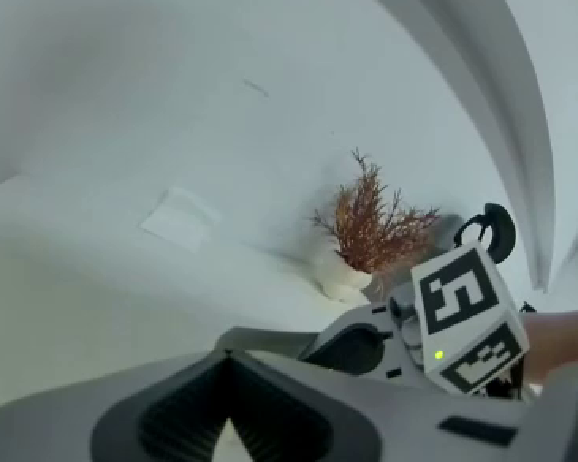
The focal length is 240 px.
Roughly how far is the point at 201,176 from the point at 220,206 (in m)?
0.07

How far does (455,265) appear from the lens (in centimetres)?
16.8

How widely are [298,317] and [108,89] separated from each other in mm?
468

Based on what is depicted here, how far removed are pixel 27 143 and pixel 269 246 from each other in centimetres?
50.6

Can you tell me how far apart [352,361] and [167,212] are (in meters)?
0.37

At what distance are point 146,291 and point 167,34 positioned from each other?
371 millimetres

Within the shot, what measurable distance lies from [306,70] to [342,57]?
3.19 inches

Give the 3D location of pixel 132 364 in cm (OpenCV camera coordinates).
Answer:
(-12.9, 11.7, 15.9)

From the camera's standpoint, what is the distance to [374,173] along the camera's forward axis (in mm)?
542

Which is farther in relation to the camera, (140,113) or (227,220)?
(227,220)

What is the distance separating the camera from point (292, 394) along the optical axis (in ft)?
0.23

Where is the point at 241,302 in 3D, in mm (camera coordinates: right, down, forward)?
(-65, 104, 328)

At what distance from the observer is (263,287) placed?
397 mm

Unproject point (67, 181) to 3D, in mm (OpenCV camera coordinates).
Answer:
(-367, -89, 289)

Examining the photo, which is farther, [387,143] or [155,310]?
[387,143]

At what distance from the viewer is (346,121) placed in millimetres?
456

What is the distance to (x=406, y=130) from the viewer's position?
0.53 metres

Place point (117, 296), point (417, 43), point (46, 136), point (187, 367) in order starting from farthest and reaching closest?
point (417, 43)
point (46, 136)
point (117, 296)
point (187, 367)

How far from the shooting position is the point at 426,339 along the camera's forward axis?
0.15 metres

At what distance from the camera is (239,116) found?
1.219ft

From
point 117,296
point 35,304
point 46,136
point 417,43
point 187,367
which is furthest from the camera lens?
point 417,43

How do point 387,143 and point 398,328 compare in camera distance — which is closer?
point 398,328

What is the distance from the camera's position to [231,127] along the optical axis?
0.38 meters
